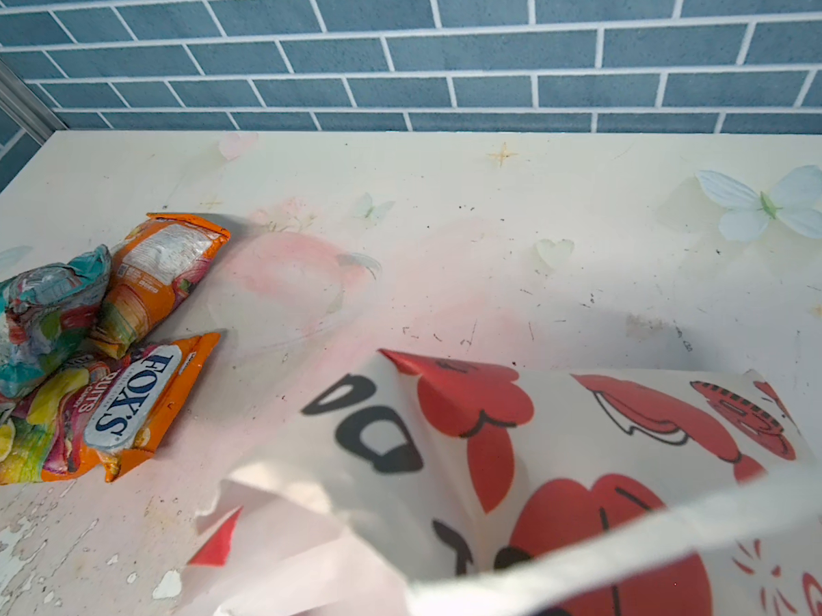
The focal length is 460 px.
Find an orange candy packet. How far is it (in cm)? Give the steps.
Location: (164, 255)
Endpoints: (91, 341), (199, 217)
Size in pixels = √((199 - 91)² + (341 - 217)²) = 164 px
Actual size ≈ 14.4 cm
Distance = focal length × actual size / size in pixels = 460 × 14.4 / 164 = 40.4 cm
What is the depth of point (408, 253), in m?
0.44
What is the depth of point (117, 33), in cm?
53.7
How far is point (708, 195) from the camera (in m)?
0.42
